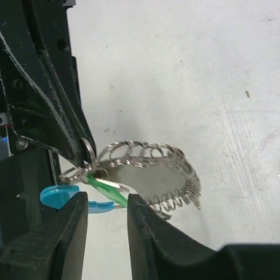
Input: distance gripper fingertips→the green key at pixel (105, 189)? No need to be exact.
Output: It's 0.03 meters.
